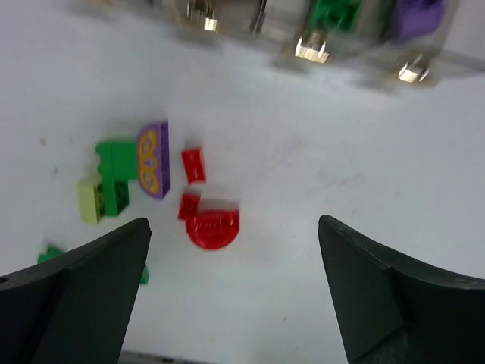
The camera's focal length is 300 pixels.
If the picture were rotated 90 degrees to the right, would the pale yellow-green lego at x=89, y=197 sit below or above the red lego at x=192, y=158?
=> above
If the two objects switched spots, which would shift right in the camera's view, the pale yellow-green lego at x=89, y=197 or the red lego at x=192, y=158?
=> the pale yellow-green lego
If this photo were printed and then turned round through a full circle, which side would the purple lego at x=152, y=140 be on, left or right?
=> left
